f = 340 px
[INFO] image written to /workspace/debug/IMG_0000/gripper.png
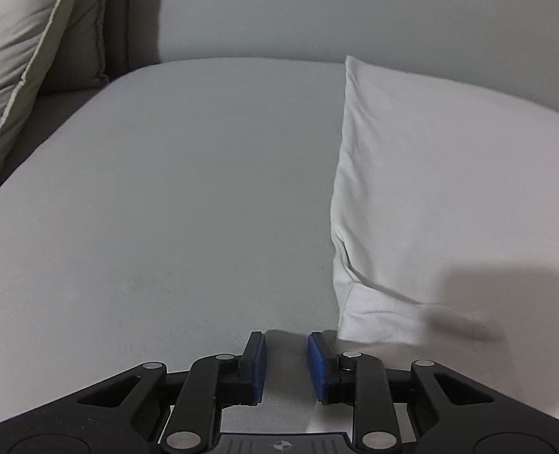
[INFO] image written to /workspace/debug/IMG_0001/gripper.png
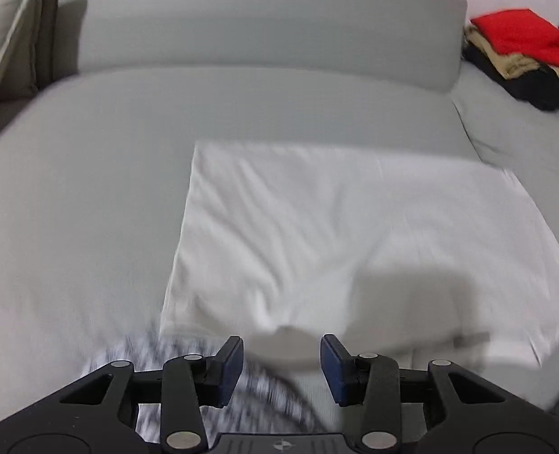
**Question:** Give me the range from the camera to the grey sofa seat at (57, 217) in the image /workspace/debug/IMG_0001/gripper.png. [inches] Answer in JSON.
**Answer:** {"result_in": 12.7}

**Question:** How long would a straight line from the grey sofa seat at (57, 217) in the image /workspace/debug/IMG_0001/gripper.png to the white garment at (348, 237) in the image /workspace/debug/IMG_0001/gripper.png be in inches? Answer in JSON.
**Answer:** {"result_in": 12.7}

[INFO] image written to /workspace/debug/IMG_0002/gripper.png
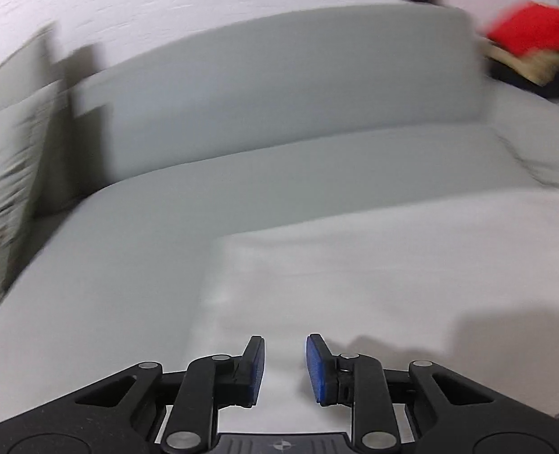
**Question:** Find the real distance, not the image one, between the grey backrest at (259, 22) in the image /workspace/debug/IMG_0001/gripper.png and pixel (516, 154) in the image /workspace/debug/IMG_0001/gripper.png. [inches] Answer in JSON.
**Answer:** {"result_in": 20.4}

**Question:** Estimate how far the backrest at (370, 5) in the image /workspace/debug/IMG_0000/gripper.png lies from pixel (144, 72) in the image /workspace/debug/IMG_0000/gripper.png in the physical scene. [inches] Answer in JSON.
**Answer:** {"result_in": 12.6}

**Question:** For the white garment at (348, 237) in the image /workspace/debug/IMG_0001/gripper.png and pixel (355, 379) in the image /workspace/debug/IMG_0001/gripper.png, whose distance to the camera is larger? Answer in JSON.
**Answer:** {"result": "white garment at (348, 237) in the image /workspace/debug/IMG_0001/gripper.png"}

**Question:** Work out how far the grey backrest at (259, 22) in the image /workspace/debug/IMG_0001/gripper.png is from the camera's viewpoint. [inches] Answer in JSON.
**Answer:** {"result_in": 22.0}

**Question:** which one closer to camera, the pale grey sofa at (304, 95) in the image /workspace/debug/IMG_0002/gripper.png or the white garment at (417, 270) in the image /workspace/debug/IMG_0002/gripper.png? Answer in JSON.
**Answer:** {"result": "white garment"}

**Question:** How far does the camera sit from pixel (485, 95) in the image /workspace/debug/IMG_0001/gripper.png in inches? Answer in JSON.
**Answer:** {"result_in": 21.5}

